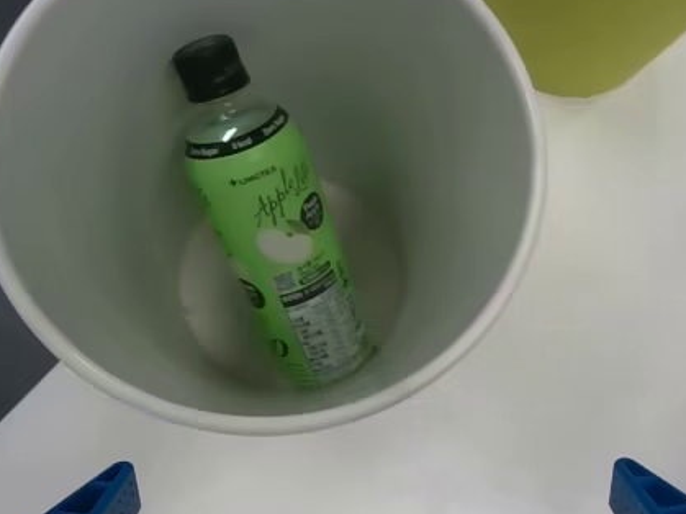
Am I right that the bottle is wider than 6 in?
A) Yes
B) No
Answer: B
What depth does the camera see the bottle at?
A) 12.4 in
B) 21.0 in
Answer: A
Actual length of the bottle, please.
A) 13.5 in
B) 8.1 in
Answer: B
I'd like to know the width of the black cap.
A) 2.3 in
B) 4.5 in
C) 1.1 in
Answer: C
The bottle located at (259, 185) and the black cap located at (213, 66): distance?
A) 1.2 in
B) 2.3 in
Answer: B
